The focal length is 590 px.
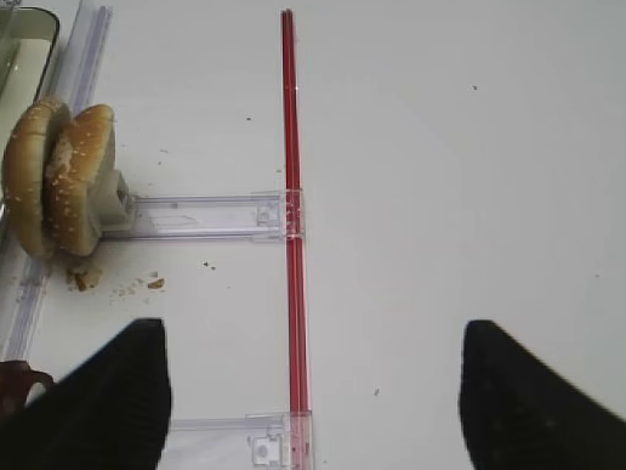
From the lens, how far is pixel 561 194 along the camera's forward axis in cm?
42.3

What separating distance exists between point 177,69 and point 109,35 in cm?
7.5

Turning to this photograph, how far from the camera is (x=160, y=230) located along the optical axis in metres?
0.40

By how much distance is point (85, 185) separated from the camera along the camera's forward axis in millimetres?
320

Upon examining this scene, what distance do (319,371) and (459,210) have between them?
0.15 meters

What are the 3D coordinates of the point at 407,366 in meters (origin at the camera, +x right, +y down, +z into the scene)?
(0.055, 0.076, 0.351)

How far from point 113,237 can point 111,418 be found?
32.0 centimetres

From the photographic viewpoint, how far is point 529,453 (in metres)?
0.09

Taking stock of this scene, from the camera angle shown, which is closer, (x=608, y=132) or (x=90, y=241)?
(x=90, y=241)

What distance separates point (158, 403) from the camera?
0.11 m

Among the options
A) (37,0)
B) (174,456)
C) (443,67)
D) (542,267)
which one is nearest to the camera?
(174,456)

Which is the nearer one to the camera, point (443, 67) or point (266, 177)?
point (266, 177)

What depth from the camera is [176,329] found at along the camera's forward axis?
0.36 m

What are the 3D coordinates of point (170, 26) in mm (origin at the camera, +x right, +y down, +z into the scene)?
(-126, -185, 517)

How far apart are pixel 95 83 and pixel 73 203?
0.622 ft

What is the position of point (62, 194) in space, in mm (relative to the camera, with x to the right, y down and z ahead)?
(-135, -22, 321)

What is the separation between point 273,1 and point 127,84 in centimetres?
16.1

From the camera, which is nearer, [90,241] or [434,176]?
[90,241]

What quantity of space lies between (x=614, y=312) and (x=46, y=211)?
13.52 inches

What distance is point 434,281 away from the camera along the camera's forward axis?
0.38 metres

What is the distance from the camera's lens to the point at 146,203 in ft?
1.34

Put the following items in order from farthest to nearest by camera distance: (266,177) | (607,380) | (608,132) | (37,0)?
1. (37,0)
2. (608,132)
3. (266,177)
4. (607,380)

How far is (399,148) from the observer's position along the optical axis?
444mm
